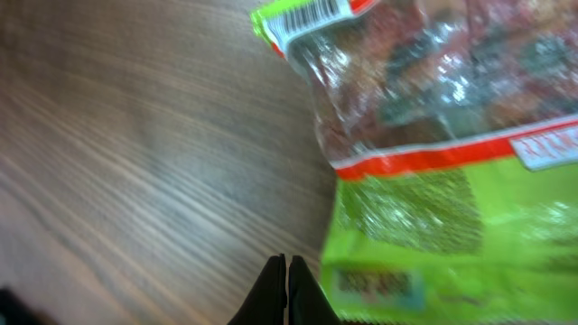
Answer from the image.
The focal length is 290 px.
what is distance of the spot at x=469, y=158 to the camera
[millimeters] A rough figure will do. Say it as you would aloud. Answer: One hundred nine millimetres.
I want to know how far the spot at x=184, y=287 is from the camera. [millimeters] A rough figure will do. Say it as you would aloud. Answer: Two hundred eleven millimetres.
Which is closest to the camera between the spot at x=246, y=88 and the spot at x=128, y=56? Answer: The spot at x=246, y=88.
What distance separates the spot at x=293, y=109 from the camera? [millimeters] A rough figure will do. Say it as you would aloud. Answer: One hundred sixty millimetres.
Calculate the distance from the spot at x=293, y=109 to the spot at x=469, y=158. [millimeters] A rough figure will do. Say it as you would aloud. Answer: Eighty-seven millimetres.
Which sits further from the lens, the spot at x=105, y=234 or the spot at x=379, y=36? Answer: The spot at x=105, y=234.
